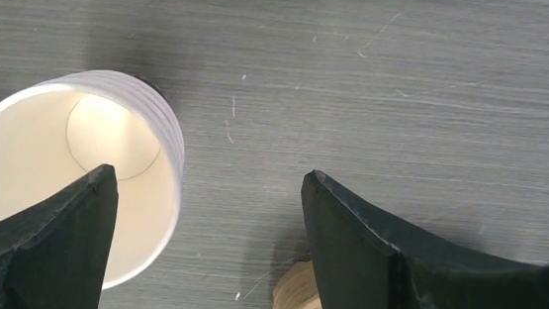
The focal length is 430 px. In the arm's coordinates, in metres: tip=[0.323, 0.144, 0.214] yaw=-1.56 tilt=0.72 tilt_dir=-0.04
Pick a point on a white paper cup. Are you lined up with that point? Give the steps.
White paper cup: pixel (17, 152)
Going straight down, the gripper lands at: (201, 110)
Offset right in the picture: about -0.090 m
Offset up in the picture: about -0.003 m
Picture right, in the arm's axes = (cos(yaw), sin(yaw)) = (cos(-1.56), sin(-1.56)) = (0.011, -1.000)
Picture up, in the arm's axes = (-sin(yaw), cos(yaw)) = (1.000, 0.011)
Move = offset right * picture right + offset up * picture up = -0.090 * (0.011, -1.000) + (-0.003) * (1.000, 0.011) = (-0.004, 0.090) m
New position = tip + move = (0.323, 0.144) + (-0.004, 0.090) = (0.319, 0.234) m
Length of the move = sqrt((-0.004)^2 + 0.090^2) = 0.090 m
Lined up (within 0.02 m)? 0.090 >= 0.02, so no
